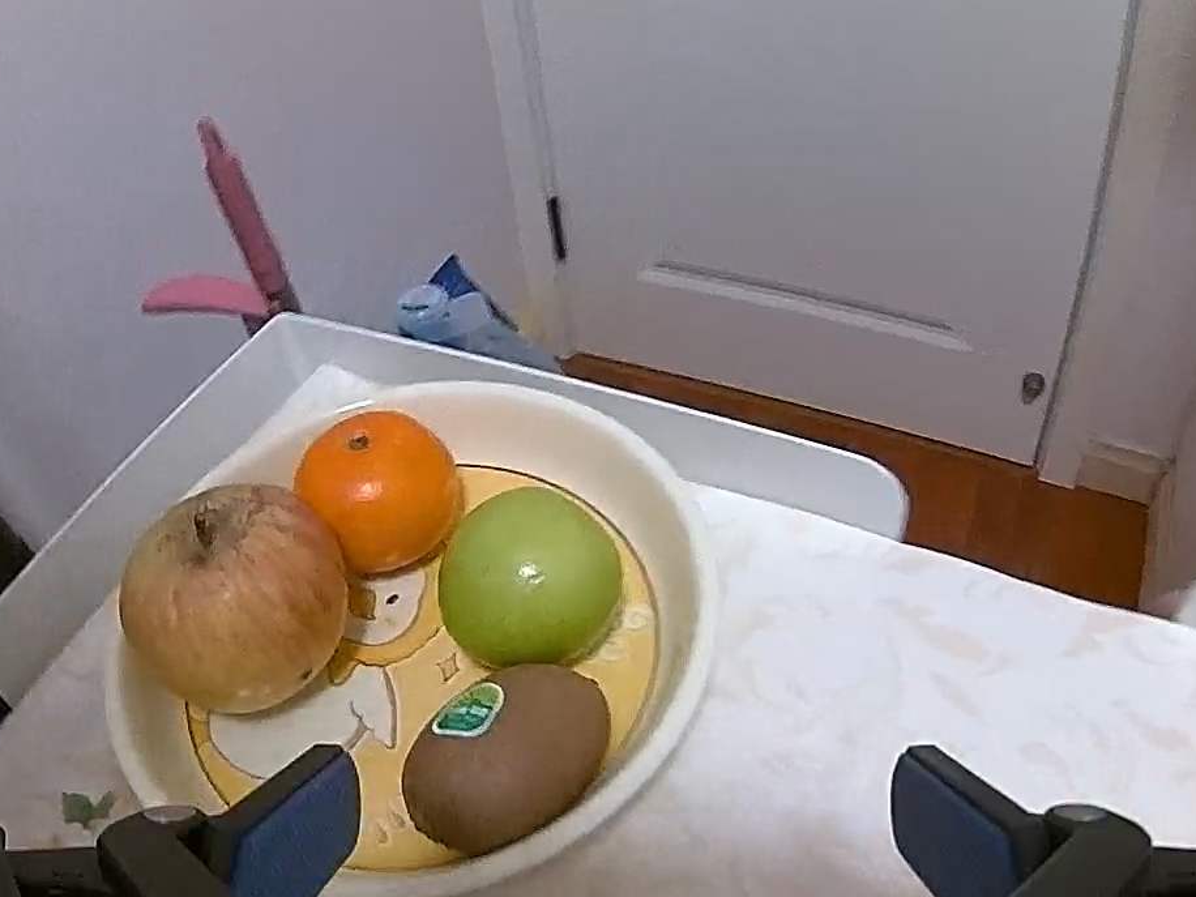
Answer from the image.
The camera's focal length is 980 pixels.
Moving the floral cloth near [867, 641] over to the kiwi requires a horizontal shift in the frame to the left.
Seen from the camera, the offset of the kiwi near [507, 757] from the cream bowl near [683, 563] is 1.9 inches to the left, 1.9 inches down and 2.3 inches back.
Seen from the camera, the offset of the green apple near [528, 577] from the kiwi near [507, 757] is 0.1 inches to the right, 1.8 inches up and 1.2 inches forward.
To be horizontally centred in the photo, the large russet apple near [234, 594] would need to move right.
